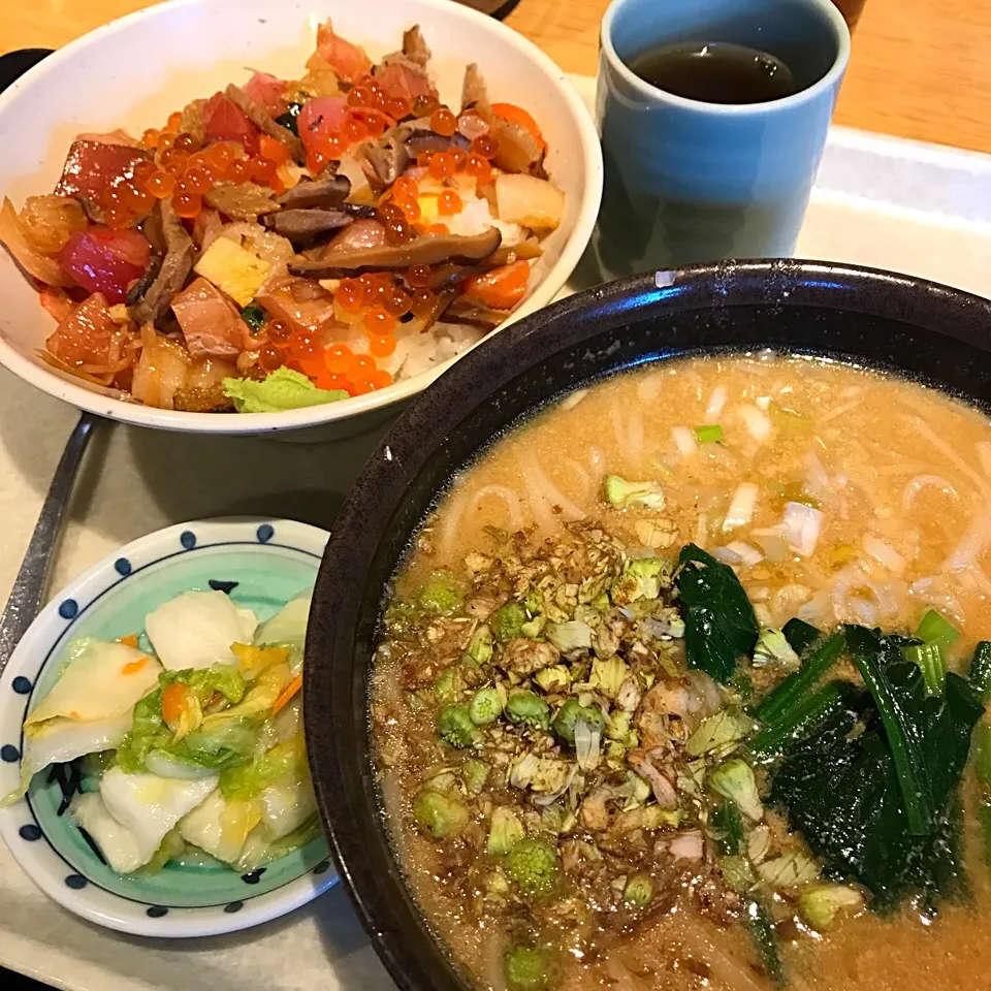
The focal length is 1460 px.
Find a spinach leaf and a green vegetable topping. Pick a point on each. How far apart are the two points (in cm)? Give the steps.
Spinach leaf: pixel (871, 793), depth ~ 30.1 cm
Green vegetable topping: pixel (713, 614), depth ~ 31.8 cm
Offset across the image ~ 4.6 cm
Depth offset = 31.8 - 30.1 = 1.7 cm
Total distance = sqrt(offset across the image**2 + depth offset**2) = sqrt(4.6**2 + 1.7**2) = 4.9 cm
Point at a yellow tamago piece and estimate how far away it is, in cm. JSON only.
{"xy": [233, 269], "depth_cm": 40.4}
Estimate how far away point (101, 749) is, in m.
0.353
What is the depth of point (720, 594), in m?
0.323
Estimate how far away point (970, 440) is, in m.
0.353
